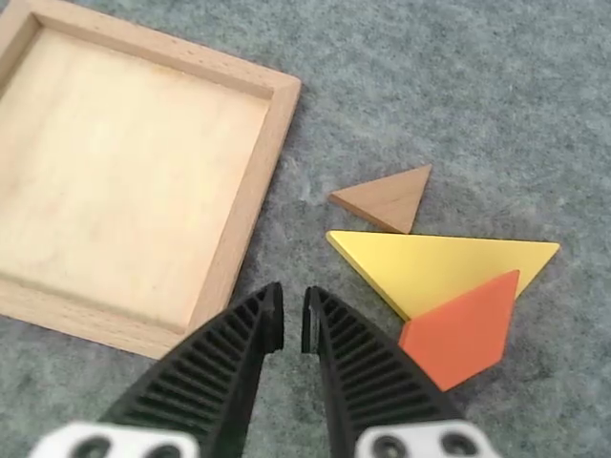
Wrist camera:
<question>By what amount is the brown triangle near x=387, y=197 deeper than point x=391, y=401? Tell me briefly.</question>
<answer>The brown triangle near x=387, y=197 sits 3.4 inches further back.</answer>
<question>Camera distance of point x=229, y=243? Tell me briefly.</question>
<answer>That's 6.2 inches.</answer>
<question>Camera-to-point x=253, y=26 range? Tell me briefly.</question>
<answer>About 7.8 inches.</answer>
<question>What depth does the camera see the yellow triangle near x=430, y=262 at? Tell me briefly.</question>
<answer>About 6.5 inches.</answer>
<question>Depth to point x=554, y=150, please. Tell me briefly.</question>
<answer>That's 7.9 inches.</answer>
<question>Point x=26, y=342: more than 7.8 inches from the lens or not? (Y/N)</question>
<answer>N</answer>
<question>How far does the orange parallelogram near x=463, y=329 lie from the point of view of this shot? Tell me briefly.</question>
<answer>It's about 6.0 inches away.</answer>
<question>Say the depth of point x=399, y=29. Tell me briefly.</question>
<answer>Looks like 8.3 inches.</answer>
